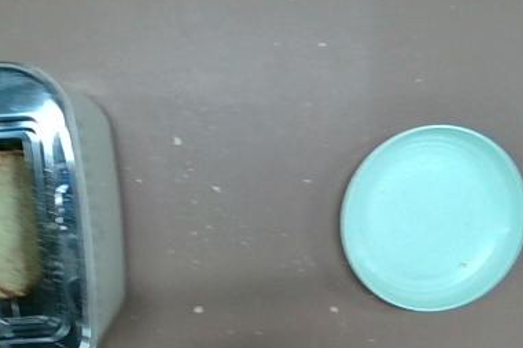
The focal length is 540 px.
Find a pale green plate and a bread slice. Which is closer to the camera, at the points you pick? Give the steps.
Pale green plate: at (434, 209), depth ≈ 57.8 cm
Bread slice: at (0, 251), depth ≈ 37.1 cm
Comparison: 37.1 < 57.8
Closer to the camera: bread slice
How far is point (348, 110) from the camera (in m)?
0.56
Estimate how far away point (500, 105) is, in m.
0.57
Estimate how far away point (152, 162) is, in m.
0.57
